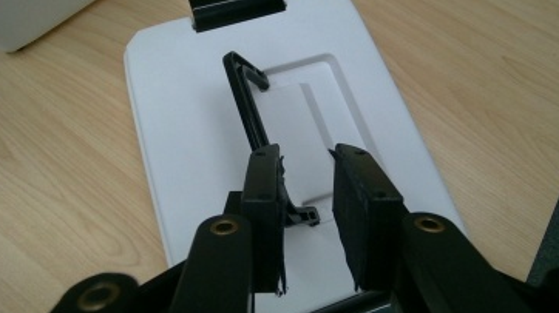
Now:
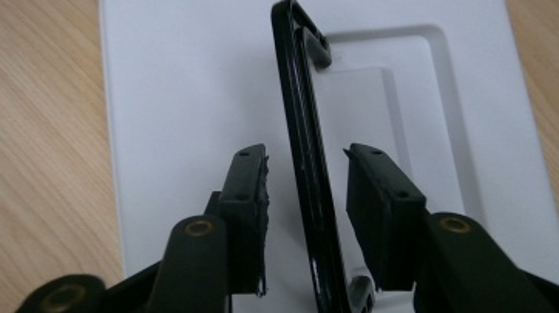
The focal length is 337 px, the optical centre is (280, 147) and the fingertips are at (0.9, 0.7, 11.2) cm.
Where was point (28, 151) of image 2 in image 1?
[90, 175]
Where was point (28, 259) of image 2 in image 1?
[98, 243]
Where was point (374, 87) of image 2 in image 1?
[298, 96]
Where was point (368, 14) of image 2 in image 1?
[288, 53]
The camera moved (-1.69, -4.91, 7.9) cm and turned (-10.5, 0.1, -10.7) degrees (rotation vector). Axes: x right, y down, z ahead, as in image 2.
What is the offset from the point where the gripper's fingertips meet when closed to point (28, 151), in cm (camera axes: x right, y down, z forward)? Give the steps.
In image 1: (90, 175)
Lens distortion: small
Without the rotation = (90, 175) rotated by (10.5, -0.1, 10.7) degrees = (91, 77)
Shift in y = 77 − 151 = -74 px
Pixels from centre = 77 − 147 = -70 px
Depth = (focal length × move down − pixels from centre × move ahead) ÷ shift = (337 × (-4.91) − (-70) × 7.9) ÷ (-74) = (-1654.67 − (-553)) ÷ (-74) = -1101.67 ÷ (-74) = 14.9 cm
Right of the camera ≈ -11.3 cm
Down from the camera ≈ 0.2 cm
From the fingertips = (right, down, depth) − fingertips = (-11.3, 0.2, 14.9) − (0.9, 0.7, 11.2) = (-12.2, -0.5, 3.7) cm
Between the fingers? no
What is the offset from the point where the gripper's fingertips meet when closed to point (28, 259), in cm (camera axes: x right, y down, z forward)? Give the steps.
In image 1: (98, 243)
Lens distortion: small
Without the rotation = (98, 243) rotated by (10.5, -0.1, 10.7) degrees = (93, 145)
Shift in y = 145 − 259 = -114 px
Pixels from centre = 145 − 147 = -2 px
Depth = (focal length × move down − pixels from centre × move ahead) ÷ shift = (337 × (-4.91) − (-2) × 7.9) ÷ (-114) = (-1654.67 − (-15.8)) ÷ (-114) = -1638.87 ÷ (-114) = 14.4 cm
Right of the camera = (x − centre x) × depth ÷ focal length = (28 − 280) × 14.4 ÷ 337 = -10.8 cm
Down from the camera = (y − centre y) × depth ÷ focal length = (259 − 147) × 14.4 ÷ 337 = 4.8 cm
From the fingertips = (right, down, depth) − fingertips = (-10.8, 4.8, 14.4) − (0.9, 0.7, 11.2) = (-11.7, 4.1, 3.2) cm
Between the fingers? no
